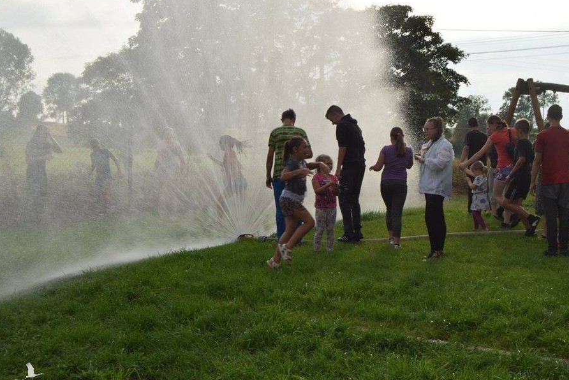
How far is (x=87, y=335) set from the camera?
544cm

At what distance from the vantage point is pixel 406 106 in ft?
105

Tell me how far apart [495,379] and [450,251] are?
5022 millimetres

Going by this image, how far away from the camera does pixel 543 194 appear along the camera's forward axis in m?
8.83

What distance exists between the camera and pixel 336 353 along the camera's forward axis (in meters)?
4.84

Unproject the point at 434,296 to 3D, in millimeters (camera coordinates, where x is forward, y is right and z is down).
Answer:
(6232, 1629, 1159)

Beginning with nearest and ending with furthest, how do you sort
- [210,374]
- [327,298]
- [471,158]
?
[210,374] → [327,298] → [471,158]

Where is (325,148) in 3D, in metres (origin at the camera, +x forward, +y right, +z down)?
(16.03, 1.13, -1.16)

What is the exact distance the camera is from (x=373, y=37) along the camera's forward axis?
26077 mm

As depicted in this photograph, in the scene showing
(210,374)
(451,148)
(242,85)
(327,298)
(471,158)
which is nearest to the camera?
(210,374)

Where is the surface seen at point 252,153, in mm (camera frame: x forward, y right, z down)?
(12448, -680, -777)

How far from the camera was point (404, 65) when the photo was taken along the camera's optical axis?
33.2 meters

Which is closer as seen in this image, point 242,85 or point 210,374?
point 210,374

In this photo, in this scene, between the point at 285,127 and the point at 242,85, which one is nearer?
the point at 285,127

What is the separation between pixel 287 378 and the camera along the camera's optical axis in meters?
4.38

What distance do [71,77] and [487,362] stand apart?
790cm

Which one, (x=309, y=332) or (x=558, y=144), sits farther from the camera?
(x=558, y=144)

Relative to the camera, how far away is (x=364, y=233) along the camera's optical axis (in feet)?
37.9

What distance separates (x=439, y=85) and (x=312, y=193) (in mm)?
21453

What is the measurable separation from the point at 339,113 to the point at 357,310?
462 centimetres

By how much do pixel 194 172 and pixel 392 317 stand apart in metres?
6.08

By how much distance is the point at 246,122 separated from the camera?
39.1 feet

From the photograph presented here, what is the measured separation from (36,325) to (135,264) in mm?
2391
